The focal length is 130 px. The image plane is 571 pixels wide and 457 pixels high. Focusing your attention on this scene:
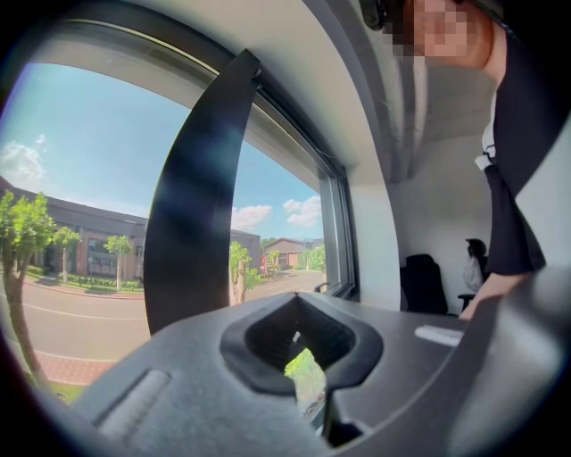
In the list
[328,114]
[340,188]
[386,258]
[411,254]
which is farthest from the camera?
[411,254]

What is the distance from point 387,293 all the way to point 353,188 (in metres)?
0.696

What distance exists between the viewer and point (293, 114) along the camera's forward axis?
0.436 meters

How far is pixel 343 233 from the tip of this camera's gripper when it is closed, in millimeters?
771

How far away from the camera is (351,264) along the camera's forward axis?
763 millimetres

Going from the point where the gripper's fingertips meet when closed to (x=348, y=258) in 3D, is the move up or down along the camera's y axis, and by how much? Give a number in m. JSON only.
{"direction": "down", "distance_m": 0.127}

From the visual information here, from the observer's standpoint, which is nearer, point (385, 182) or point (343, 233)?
point (343, 233)

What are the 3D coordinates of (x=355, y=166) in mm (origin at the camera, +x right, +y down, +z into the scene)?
(460, -446, 855)

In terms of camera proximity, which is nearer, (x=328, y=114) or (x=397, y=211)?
(x=328, y=114)

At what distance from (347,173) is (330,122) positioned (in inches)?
16.28

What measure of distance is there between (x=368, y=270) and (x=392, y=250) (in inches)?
7.08

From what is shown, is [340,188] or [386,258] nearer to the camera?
[386,258]

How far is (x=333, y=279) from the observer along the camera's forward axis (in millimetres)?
803

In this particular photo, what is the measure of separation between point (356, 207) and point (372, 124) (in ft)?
1.979

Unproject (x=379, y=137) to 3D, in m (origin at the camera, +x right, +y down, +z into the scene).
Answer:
(0.680, -0.701, 0.804)

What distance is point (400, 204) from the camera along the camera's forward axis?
1.341 metres

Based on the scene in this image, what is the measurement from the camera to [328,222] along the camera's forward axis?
0.856 metres

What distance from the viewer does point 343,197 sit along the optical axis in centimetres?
84.2

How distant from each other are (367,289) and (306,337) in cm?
82.2

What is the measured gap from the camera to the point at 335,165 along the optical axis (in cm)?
77.6

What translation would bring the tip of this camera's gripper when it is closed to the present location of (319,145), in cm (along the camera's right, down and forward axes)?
(13.9, -47.9, 49.9)

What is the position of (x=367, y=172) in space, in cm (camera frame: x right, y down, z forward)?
(51.3, -38.0, 79.7)

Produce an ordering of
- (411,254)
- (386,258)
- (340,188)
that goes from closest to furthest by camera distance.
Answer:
(386,258) → (340,188) → (411,254)

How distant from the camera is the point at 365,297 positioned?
713mm

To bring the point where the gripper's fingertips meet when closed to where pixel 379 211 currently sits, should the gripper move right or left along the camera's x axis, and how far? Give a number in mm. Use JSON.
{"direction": "right", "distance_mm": 531}

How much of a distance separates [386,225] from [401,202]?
103.9 cm

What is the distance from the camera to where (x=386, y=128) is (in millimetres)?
707
